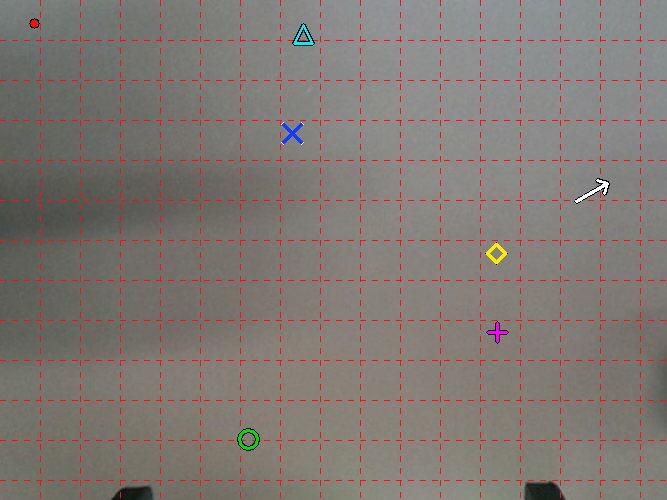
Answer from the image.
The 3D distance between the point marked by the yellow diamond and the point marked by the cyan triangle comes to 23.3 cm.
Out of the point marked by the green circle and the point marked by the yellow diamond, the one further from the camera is the point marked by the green circle.
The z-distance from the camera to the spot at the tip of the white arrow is 49.4 cm.
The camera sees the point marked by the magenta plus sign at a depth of 55.6 cm.
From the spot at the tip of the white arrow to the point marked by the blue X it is 25.6 cm.
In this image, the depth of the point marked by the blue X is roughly 46.5 cm.
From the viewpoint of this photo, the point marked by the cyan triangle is 43.4 cm away.
